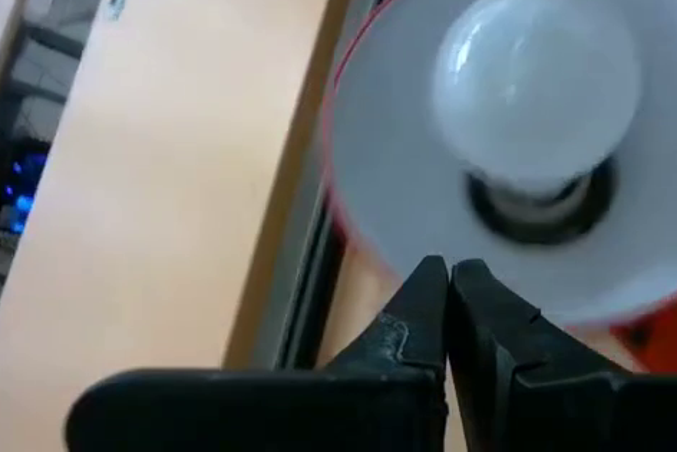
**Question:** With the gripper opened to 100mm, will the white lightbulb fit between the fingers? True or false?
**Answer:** true

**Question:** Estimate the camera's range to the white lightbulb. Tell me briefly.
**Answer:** In camera coordinates, the white lightbulb has a depth of 119mm.

